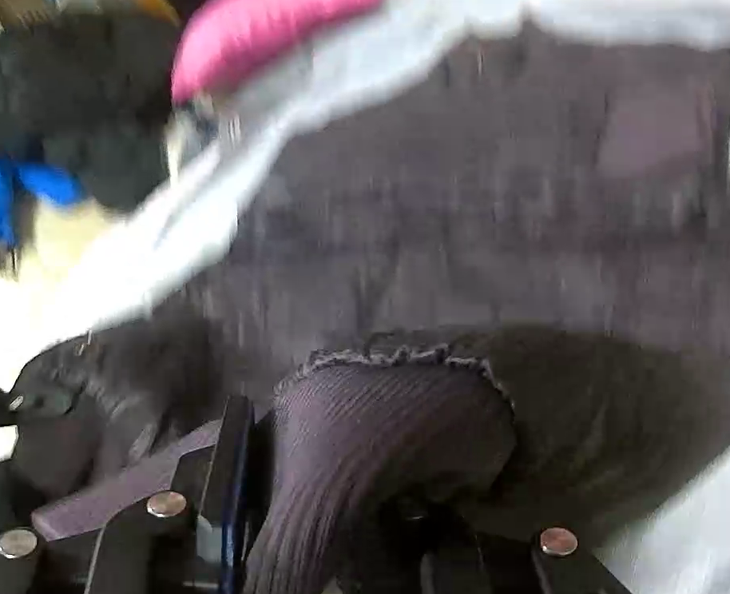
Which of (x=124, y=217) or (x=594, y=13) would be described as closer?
(x=594, y=13)

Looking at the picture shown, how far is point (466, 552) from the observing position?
6.7 centimetres

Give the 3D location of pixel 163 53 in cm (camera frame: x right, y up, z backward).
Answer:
(-39.8, 50.4, -85.6)

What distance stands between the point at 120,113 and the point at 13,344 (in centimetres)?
50.8

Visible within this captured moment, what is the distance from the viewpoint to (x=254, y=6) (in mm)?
728

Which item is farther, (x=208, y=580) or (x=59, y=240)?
(x=59, y=240)

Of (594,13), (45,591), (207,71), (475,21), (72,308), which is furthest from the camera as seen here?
(207,71)

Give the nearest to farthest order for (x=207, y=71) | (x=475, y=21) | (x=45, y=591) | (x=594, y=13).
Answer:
(x=45, y=591)
(x=594, y=13)
(x=475, y=21)
(x=207, y=71)

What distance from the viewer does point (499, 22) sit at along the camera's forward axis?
548 mm

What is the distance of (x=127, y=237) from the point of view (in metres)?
0.79

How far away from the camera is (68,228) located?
0.84 metres

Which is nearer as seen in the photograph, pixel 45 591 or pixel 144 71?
pixel 45 591

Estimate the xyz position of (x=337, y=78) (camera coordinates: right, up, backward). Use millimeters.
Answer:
(-36, 351, -738)

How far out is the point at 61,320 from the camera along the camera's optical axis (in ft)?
2.29

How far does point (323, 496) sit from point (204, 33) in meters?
0.89

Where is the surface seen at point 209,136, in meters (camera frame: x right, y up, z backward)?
(-0.310, 0.328, -0.926)

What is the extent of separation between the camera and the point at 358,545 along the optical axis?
0.07 m

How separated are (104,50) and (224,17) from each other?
31.1 cm

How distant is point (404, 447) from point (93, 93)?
0.97 m

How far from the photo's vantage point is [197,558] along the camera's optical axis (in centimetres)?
6.4

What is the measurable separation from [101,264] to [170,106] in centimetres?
38.9

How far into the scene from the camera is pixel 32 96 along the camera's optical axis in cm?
70.7

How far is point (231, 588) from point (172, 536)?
13 mm
